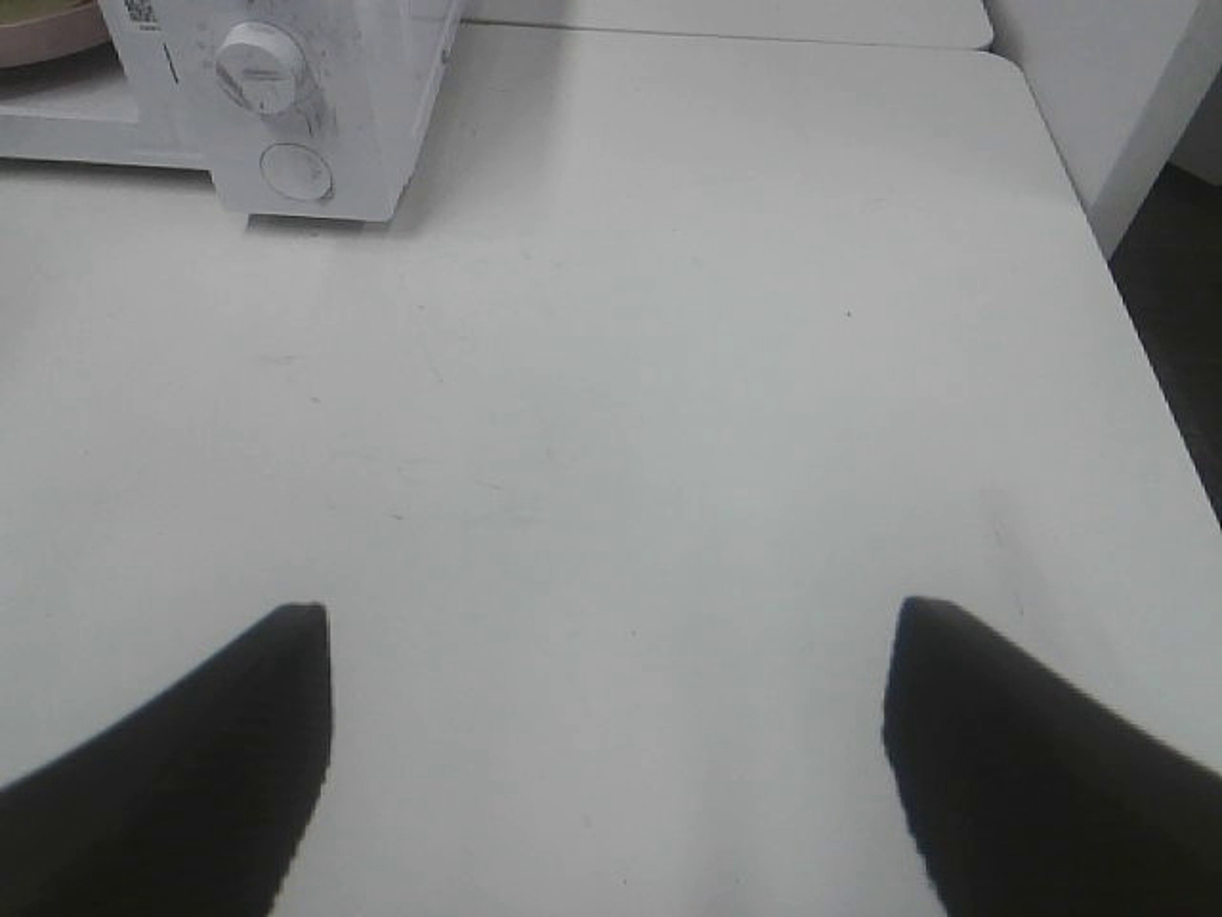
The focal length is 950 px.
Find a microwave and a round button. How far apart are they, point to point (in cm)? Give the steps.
Microwave: pixel (298, 100), depth ≈ 46.1 cm
Round button: pixel (294, 170), depth ≈ 49.6 cm
Gap in the image plane ≈ 2.8 cm
Depth gap = 49.6 - 46.1 = 3.5 cm
Distance = sqrt(gap in the image plane^2 + depth gap^2) = sqrt(2.8^2 + 3.5^2) = 4.5 cm
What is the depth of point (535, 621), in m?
0.39
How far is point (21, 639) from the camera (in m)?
0.38
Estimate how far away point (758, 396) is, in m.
0.47
